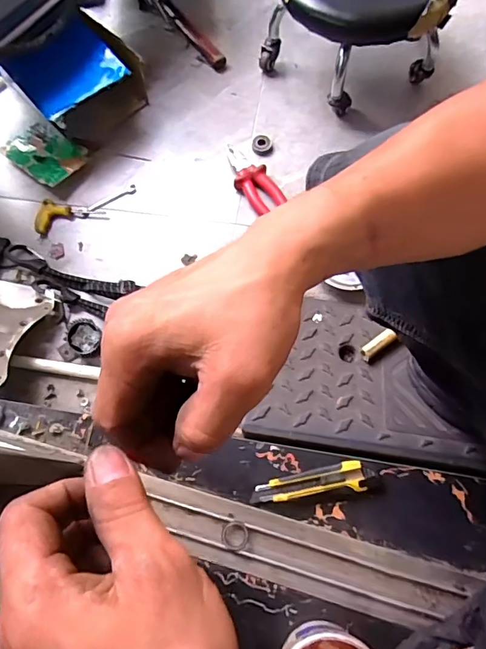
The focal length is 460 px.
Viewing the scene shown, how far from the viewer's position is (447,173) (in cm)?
26.3

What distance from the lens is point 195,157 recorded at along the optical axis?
92.0cm

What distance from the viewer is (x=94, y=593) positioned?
0.182 metres

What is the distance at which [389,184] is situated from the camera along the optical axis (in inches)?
9.89

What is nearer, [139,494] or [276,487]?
[139,494]

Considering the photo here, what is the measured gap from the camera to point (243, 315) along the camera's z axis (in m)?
0.214

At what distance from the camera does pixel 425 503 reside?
61.5 cm

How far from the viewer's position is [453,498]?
614mm

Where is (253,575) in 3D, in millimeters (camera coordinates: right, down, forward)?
(13, 319, 590)

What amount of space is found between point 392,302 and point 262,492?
0.339m

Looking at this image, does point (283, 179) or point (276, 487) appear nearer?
point (276, 487)

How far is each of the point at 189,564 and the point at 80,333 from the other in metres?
0.638

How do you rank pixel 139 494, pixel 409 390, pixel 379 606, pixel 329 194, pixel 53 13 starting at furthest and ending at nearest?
1. pixel 53 13
2. pixel 409 390
3. pixel 379 606
4. pixel 329 194
5. pixel 139 494

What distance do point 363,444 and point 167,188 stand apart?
586 mm

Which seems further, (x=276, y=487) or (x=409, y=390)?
(x=409, y=390)

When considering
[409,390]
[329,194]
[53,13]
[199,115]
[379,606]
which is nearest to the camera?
[329,194]

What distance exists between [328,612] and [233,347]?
0.514 meters

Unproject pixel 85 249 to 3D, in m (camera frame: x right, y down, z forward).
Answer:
(-0.291, -0.139, 0.859)

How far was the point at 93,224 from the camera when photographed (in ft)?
2.893

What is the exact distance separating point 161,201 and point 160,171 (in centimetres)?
6.7

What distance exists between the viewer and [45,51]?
0.803m

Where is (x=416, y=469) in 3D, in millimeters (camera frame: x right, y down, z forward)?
(233, 195, 626)

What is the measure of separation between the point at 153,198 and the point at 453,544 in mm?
744
